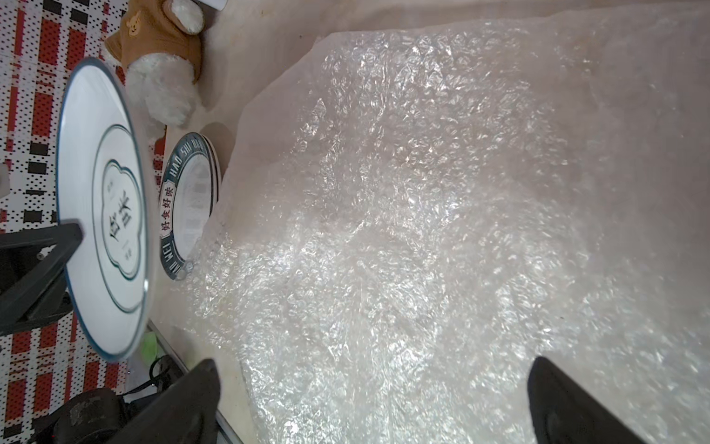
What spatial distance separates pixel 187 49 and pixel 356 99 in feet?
1.235

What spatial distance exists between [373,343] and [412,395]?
43mm

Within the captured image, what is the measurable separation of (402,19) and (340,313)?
0.230 meters

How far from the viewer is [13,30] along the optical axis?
1.684ft

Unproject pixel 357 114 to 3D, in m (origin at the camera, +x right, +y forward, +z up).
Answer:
(0.003, 0.261, 0.085)

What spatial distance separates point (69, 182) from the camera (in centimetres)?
25.9

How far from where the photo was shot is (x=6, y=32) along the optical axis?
1.666ft

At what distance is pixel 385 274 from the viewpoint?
24.1 cm

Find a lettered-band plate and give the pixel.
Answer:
(191, 199)

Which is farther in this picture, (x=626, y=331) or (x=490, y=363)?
(x=490, y=363)

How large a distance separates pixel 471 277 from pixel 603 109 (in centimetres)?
11.1

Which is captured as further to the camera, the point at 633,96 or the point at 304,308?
the point at 304,308

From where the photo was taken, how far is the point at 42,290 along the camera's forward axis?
0.258m

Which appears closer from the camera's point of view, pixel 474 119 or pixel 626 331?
pixel 626 331

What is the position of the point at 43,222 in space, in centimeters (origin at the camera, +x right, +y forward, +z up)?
(-56.4, 58.5, 0.1)

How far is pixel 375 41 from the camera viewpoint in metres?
0.255

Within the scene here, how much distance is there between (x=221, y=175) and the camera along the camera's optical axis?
44.3cm

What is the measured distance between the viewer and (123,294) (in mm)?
211
